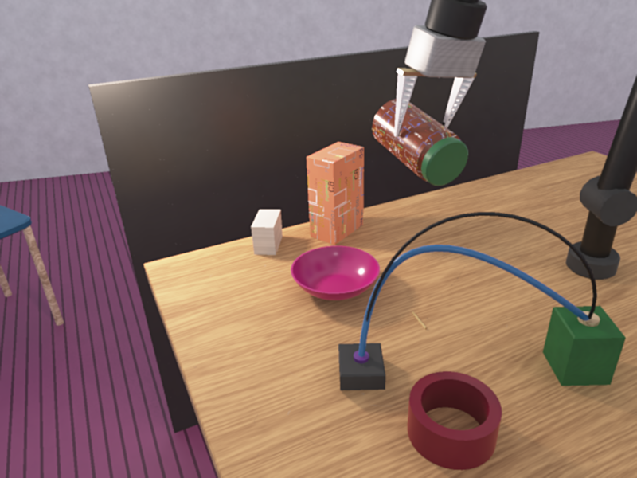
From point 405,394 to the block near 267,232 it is 42.3 centimetres.
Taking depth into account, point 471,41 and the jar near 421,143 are 14.6 centimetres apart.
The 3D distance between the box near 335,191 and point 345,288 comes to 19.5 centimetres.
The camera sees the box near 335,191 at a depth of 95.8 centimetres.
